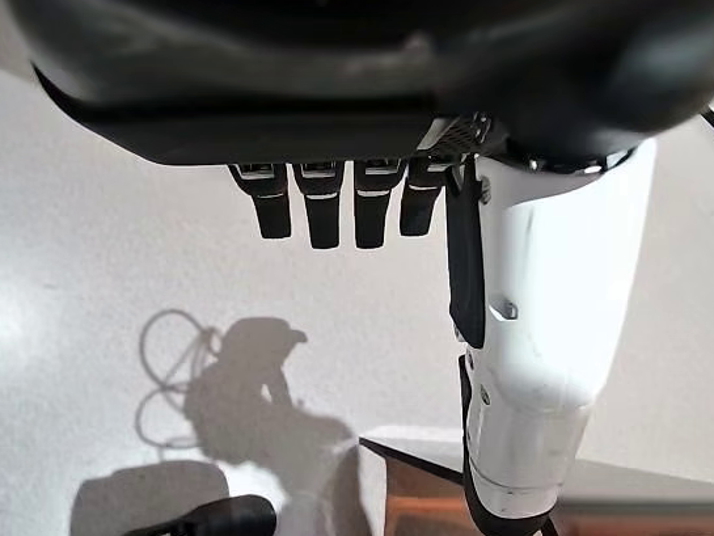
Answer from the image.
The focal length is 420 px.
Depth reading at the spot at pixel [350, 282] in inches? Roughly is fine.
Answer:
roughly 28 inches
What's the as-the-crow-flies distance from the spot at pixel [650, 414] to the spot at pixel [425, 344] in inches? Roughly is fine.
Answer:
roughly 18 inches
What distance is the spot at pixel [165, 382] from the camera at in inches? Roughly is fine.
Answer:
roughly 22 inches
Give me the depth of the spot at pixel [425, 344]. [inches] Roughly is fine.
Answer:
roughly 28 inches
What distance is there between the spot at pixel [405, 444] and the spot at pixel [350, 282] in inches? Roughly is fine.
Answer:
roughly 10 inches
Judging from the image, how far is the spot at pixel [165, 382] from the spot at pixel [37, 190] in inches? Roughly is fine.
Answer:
roughly 14 inches
